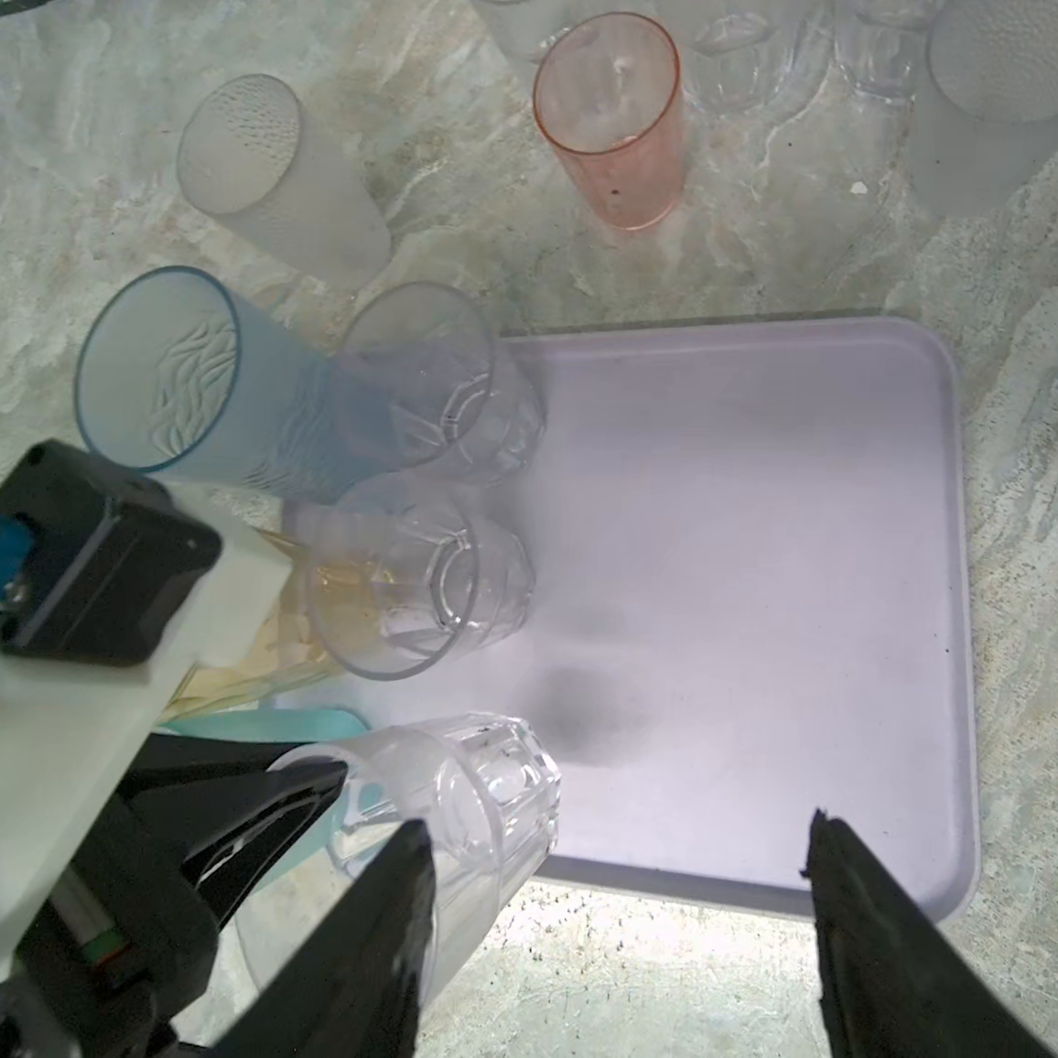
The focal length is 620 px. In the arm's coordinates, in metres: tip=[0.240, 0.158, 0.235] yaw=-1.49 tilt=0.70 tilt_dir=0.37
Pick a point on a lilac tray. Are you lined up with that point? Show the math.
Lilac tray: at (735, 666)
Where the gripper would land if lowered straight down: (713, 701)
Offset right in the picture ~ 0.011 m
Offset up in the picture ~ 0.016 m
Picture right, in the arm's axes = (cos(yaw), sin(yaw)) = (cos(-1.49), sin(-1.49)) = (0.081, -0.997)
Picture up, in the arm's axes = (-sin(yaw), cos(yaw)) = (0.997, 0.081)
Move = offset right * picture right + offset up * picture up = 0.011 * (0.081, -0.997) + 0.016 * (0.997, 0.081) = (0.017, -0.010) m
Target = tip + move = (0.240, 0.158) + (0.017, -0.010) = (0.257, 0.148) m
Length of the move = sqrt(0.017**2 + (-0.010)**2) = 0.01972 m
Lined up (within 0.02 m)? 0.01972 < 0.02, so yes
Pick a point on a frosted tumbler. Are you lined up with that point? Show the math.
Frosted tumbler: at (265, 171)
Where the gripper would land if lowered straight down: (713, 701)
Offset right in the picture ~ -0.211 m
Offset up in the picture ~ 0.249 m
Picture right, in the arm's axes = (cos(yaw), sin(yaw)) = (cos(-1.49), sin(-1.49)) = (0.081, -0.997)
Picture up, in the arm's axes = (-sin(yaw), cos(yaw)) = (0.997, 0.081)
Move = offset right * picture right + offset up * picture up = -0.211 * (0.081, -0.997) + 0.249 * (0.997, 0.081) = (0.231, 0.231) m
Target = tip + move = (0.240, 0.158) + (0.231, 0.231) = (0.471, 0.389) m
Length of the move = sqrt(0.231**2 + 0.231**2) = 0.327 m
Lined up (within 0.02 m)? 0.327 >= 0.02, so no
